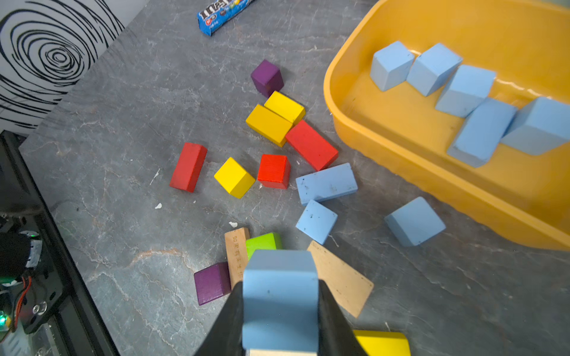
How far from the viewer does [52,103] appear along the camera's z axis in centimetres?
45.3

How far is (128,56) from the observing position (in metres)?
0.40

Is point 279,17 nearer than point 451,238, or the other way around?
point 451,238

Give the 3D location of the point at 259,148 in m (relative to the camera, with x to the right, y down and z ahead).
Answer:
(-0.025, -0.035, 0.261)

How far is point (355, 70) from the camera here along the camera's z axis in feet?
0.74

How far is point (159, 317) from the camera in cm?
23.0

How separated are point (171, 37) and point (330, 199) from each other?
40.7cm

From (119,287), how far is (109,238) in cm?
6.6

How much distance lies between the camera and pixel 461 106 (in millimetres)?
197

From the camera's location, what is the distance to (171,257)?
24.8 centimetres

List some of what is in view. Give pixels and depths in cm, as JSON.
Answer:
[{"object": "light-blue block", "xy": [280, 305], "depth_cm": 7.8}]

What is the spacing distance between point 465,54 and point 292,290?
288 millimetres

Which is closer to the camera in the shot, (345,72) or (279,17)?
(345,72)

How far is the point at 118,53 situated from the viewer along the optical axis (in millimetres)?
405

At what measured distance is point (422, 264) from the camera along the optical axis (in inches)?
7.24

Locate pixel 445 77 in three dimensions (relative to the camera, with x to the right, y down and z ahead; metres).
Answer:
(0.172, -0.096, 0.206)

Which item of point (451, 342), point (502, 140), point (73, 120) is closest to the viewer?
point (451, 342)

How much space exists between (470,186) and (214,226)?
0.24 m
